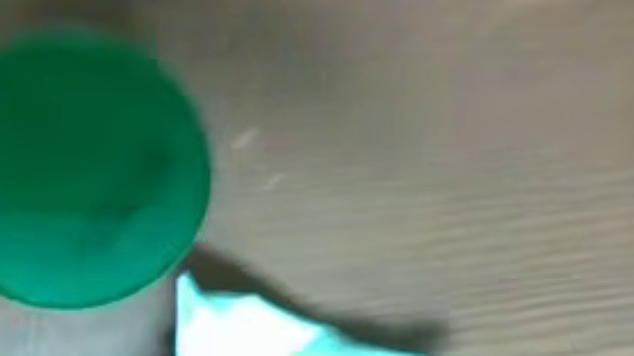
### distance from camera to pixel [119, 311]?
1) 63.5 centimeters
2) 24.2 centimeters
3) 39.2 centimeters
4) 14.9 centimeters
2

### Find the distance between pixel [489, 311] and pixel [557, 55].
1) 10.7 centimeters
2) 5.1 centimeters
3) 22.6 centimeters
1

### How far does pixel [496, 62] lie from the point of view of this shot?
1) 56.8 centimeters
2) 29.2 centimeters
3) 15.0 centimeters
2

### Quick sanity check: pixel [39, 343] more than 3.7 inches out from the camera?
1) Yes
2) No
1

